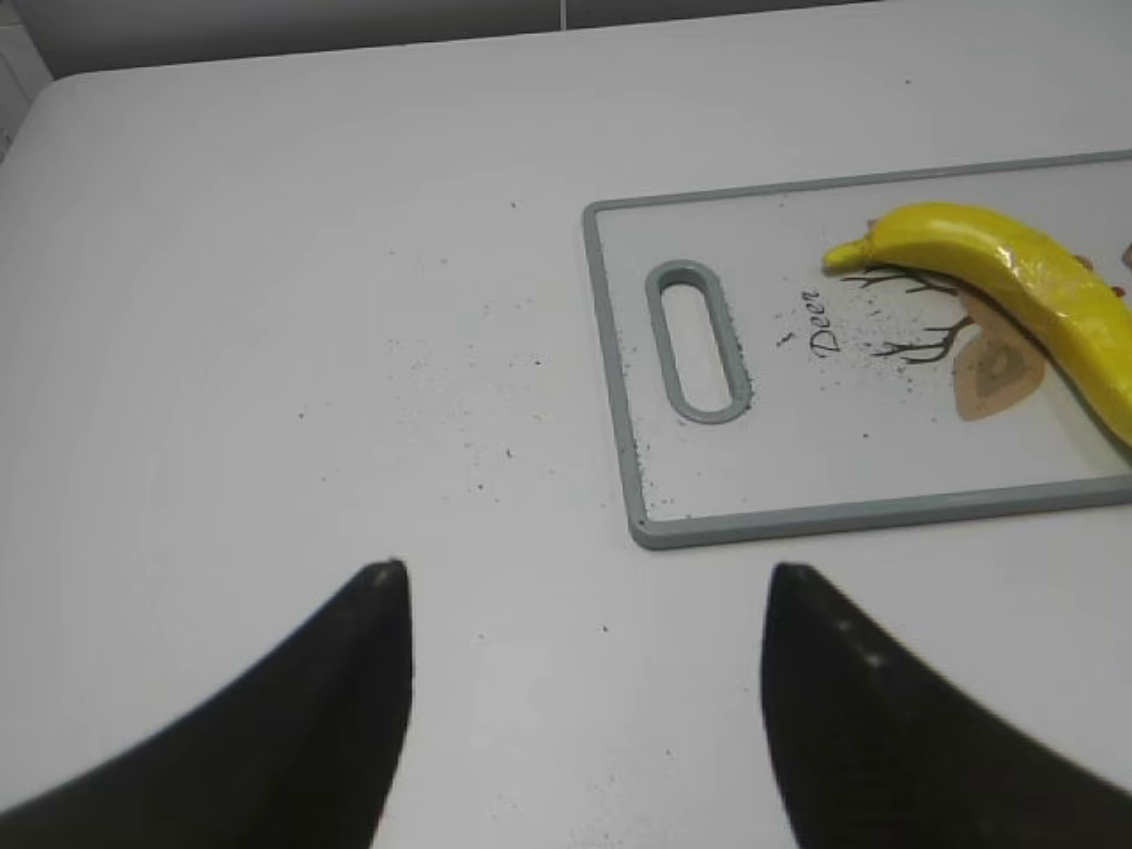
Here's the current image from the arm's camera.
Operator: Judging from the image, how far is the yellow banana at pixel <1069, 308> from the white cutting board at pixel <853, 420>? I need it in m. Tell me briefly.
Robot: Around 0.112 m, point to point.
